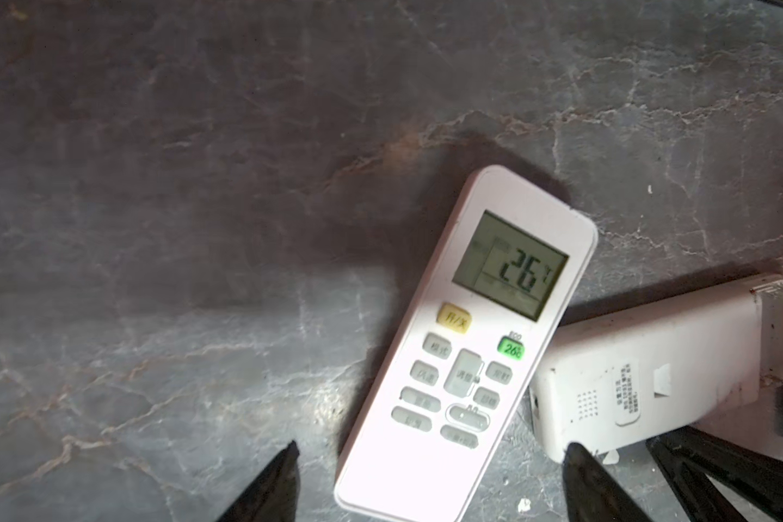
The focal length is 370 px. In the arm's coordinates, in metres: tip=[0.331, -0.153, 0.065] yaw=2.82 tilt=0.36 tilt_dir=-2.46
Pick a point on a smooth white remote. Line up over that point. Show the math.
Smooth white remote: at (517, 244)
Where the gripper would land: (404, 385)
Error right in the image ≈ 0.042 m
Error up in the image ≈ 0.047 m
Image right, in the arm's axes = (cos(yaw), sin(yaw)) = (cos(2.82), sin(2.82)) = (-0.949, 0.316)
Image up, in the arm's axes = (-sin(yaw), cos(yaw)) = (-0.316, -0.949)
Move = error right × image right + error up × image up = 0.042 × (-0.949, 0.316) + 0.047 × (-0.316, -0.949) = (-0.055, -0.031) m
Target = tip + move = (0.331, -0.153) + (-0.055, -0.031) = (0.276, -0.184) m
Length of the move = √((-0.055)² + (-0.031)²) = 0.063 m
Lined up to begin with (within 0.02 m)? 0.063 ≥ 0.02, so no
